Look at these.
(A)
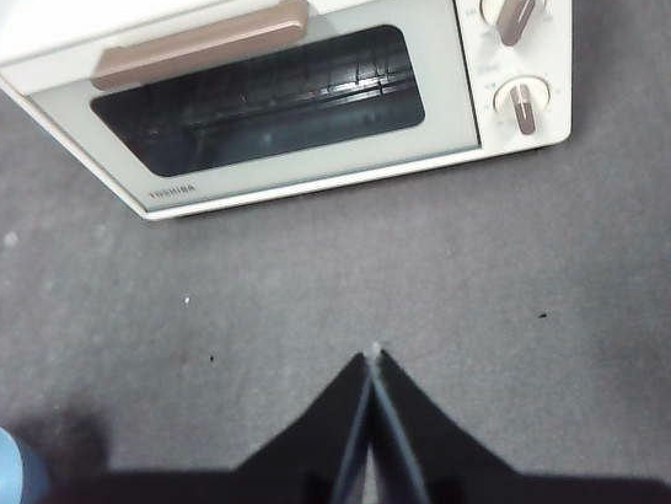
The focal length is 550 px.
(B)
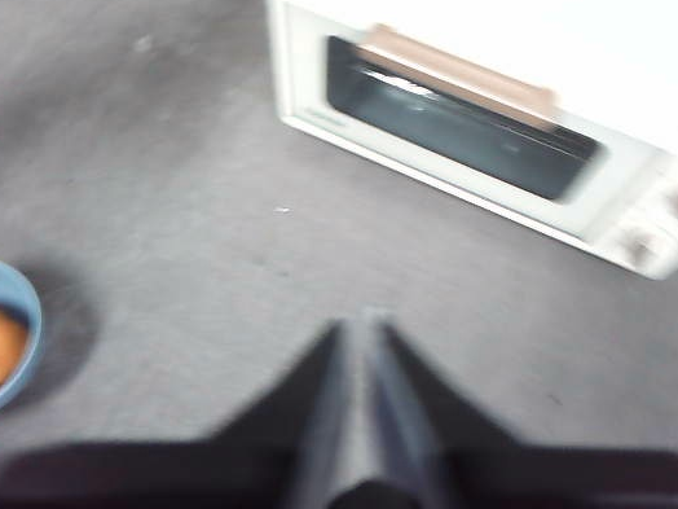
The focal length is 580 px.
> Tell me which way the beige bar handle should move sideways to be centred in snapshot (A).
Right
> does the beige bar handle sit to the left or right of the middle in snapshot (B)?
Right
